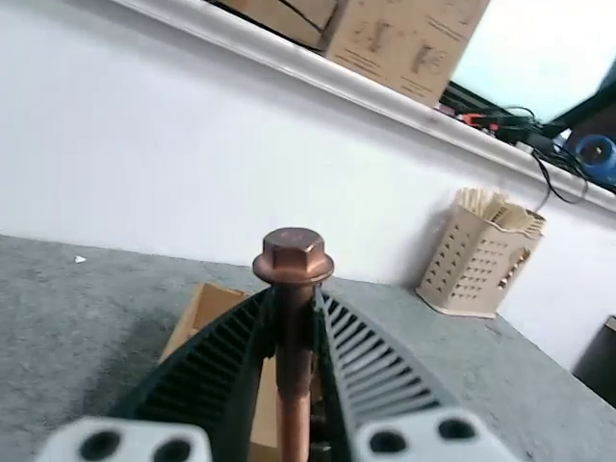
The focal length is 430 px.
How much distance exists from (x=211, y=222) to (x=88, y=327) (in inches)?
7.50

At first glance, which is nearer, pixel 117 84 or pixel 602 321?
pixel 117 84

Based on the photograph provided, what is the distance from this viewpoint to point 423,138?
59.4 cm

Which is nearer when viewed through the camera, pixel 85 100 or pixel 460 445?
pixel 460 445

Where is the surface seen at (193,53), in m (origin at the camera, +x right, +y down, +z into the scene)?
(-0.113, -0.174, 0.433)

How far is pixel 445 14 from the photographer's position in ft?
1.619

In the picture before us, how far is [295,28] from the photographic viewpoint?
0.444m

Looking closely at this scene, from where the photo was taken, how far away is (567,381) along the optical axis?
656mm

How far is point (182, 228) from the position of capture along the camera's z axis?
1.664 ft

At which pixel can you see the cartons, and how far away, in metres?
[404, 39], 0.490 metres

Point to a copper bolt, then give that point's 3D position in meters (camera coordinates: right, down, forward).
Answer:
[294, 258], at (-0.003, 0.007, 0.109)

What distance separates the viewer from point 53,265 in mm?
429

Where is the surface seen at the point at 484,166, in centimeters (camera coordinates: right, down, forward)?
(27.0, -9.5, 66.6)

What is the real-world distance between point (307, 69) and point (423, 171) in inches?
9.74

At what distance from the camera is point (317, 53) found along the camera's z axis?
1.539ft

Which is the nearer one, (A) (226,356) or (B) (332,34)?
(A) (226,356)

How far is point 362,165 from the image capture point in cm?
57.4

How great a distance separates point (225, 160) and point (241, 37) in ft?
0.439

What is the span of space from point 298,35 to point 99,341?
346mm
